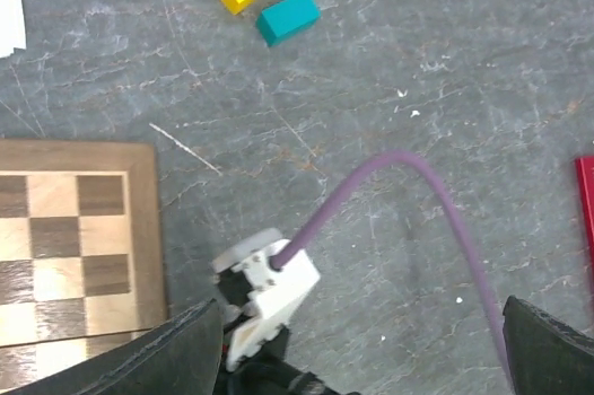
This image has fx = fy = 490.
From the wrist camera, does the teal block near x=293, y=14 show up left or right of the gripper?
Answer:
Left, I think.
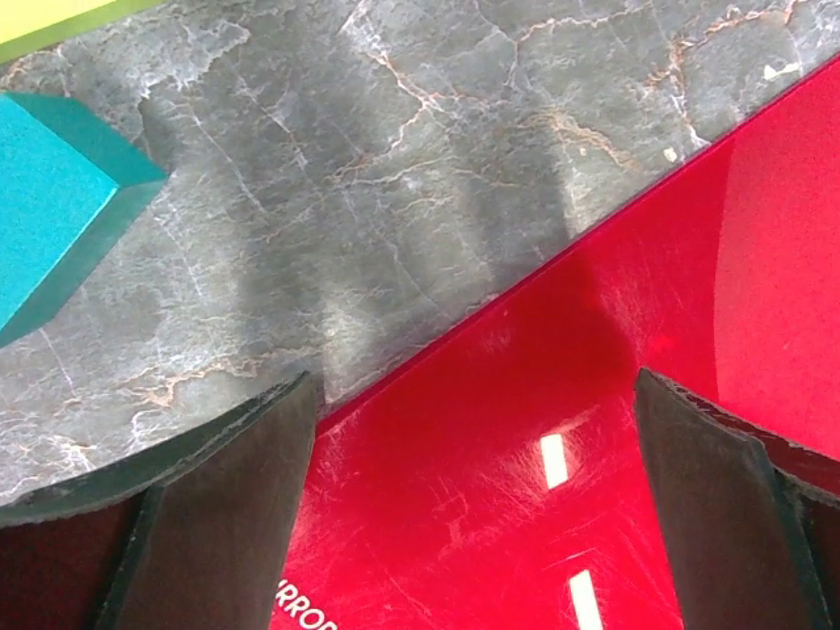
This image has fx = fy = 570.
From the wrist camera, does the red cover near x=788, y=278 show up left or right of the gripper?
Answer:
Right, I think.
